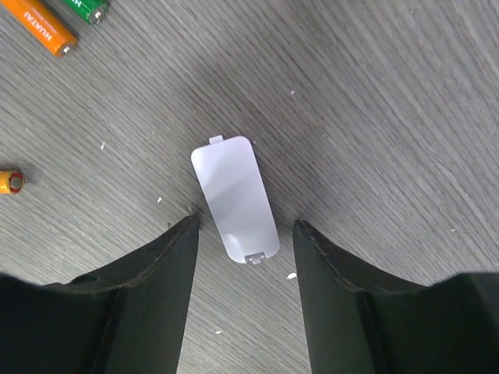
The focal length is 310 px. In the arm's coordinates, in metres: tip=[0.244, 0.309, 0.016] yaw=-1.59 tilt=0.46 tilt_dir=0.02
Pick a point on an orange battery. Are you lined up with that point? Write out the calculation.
Orange battery: pixel (51, 26)
Going straight down, the gripper lands at: (244, 223)
Gap right in the image: about -0.068 m
Gap up in the image: about 0.085 m
Image right, in the arm's axes = (cos(yaw), sin(yaw)) = (cos(-1.59), sin(-1.59)) = (-0.019, -1.000)
Image up, in the arm's axes = (-sin(yaw), cos(yaw)) = (1.000, -0.019)
Move = gap right * image right + gap up * image up = -0.068 * (-0.019, -1.000) + 0.085 * (1.000, -0.019) = (0.086, 0.066) m
Target = tip + move = (0.244, 0.309) + (0.086, 0.066) = (0.330, 0.375) m
Distance to move = sqrt(0.086^2 + 0.066^2) = 0.108 m
Lined up (within 0.02 m)? 0.108 >= 0.02, so no
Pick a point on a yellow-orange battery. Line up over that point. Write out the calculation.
Yellow-orange battery: pixel (11, 179)
Going straight down, the gripper lands at: (244, 223)
Gap right in the image: about -0.103 m
Gap up in the image: about 0.025 m
Image right, in the arm's axes = (cos(yaw), sin(yaw)) = (cos(-1.59), sin(-1.59)) = (-0.019, -1.000)
Image up, in the arm's axes = (-sin(yaw), cos(yaw)) = (1.000, -0.019)
Move = gap right * image right + gap up * image up = -0.103 * (-0.019, -1.000) + 0.025 * (1.000, -0.019) = (0.027, 0.103) m
Target = tip + move = (0.244, 0.309) + (0.027, 0.103) = (0.271, 0.412) m
Distance to move = sqrt(0.027^2 + 0.103^2) = 0.106 m
Lined up before the move (within 0.02 m)? 0.106 >= 0.02, so no
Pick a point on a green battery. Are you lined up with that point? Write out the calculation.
Green battery: pixel (92, 11)
Going straight down, the gripper lands at: (244, 223)
Gap right in the image: about -0.052 m
Gap up in the image: about 0.090 m
Image right, in the arm's axes = (cos(yaw), sin(yaw)) = (cos(-1.59), sin(-1.59)) = (-0.019, -1.000)
Image up, in the arm's axes = (-sin(yaw), cos(yaw)) = (1.000, -0.019)
Move = gap right * image right + gap up * image up = -0.052 * (-0.019, -1.000) + 0.090 * (1.000, -0.019) = (0.091, 0.050) m
Target = tip + move = (0.244, 0.309) + (0.091, 0.050) = (0.335, 0.359) m
Distance to move = sqrt(0.091^2 + 0.050^2) = 0.104 m
Lined up (within 0.02 m)? 0.104 >= 0.02, so no
